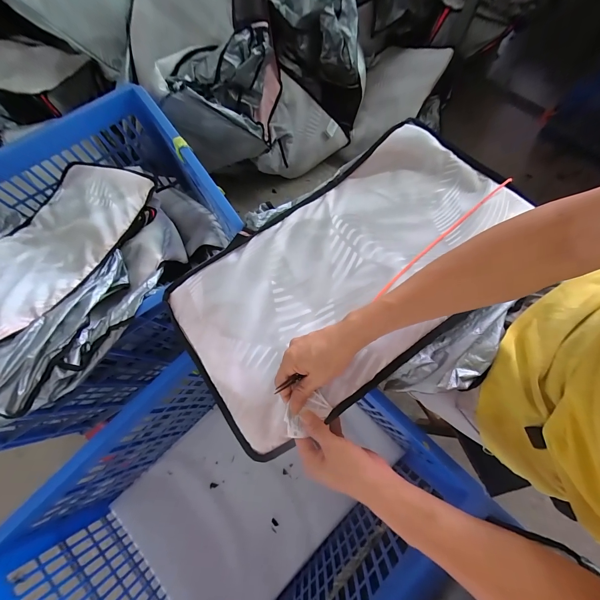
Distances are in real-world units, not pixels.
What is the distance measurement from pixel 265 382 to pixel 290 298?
0.475 feet

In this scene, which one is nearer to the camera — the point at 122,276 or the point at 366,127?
the point at 122,276

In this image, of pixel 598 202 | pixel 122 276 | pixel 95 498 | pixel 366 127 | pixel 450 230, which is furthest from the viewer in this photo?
pixel 366 127

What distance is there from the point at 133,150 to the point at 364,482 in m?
1.079

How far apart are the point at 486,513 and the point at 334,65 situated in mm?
1399

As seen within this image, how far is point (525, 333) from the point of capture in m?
0.401

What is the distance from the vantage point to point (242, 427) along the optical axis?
431mm

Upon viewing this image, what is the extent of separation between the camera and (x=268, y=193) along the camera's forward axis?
1340 mm

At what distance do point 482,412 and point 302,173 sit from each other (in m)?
1.200

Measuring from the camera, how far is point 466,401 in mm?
406

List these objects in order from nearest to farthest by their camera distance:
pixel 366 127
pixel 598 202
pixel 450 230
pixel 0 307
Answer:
1. pixel 598 202
2. pixel 450 230
3. pixel 0 307
4. pixel 366 127

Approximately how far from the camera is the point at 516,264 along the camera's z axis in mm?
295

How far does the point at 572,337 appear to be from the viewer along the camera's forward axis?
1.160 ft

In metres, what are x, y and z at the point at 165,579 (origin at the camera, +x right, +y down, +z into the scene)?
(-0.389, 0.806, 0.820)

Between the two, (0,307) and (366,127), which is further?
(366,127)

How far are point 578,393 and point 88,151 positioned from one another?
1.178 meters

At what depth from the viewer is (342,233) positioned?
20.55 inches

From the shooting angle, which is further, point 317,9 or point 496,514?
point 317,9

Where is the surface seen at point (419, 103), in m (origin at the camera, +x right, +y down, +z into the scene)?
(0.535, -0.884, 1.275)

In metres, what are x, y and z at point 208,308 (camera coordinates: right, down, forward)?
(-0.156, 0.014, 0.483)

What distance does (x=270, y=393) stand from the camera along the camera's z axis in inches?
16.96

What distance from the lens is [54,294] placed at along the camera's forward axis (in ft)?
1.906

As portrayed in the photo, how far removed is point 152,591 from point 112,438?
50.3 centimetres
